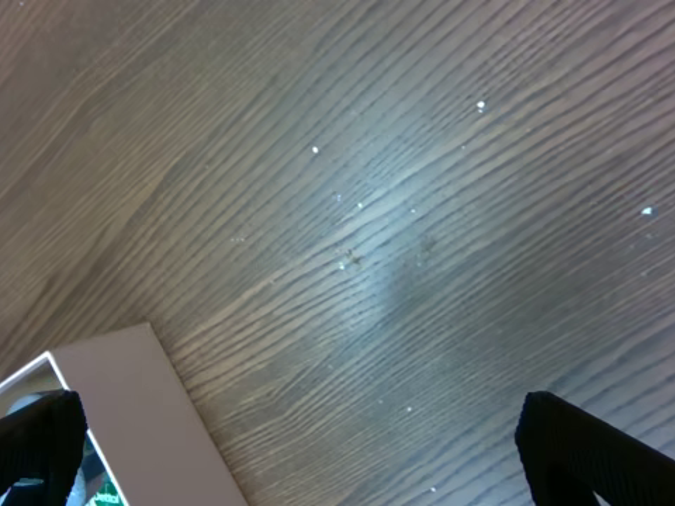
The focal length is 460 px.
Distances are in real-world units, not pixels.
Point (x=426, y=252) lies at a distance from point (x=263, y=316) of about 0.130 metres.
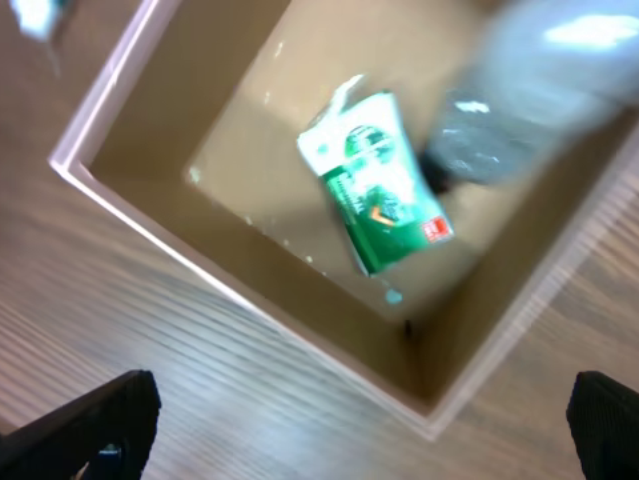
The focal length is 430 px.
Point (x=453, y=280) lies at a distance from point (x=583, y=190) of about 0.111 metres.
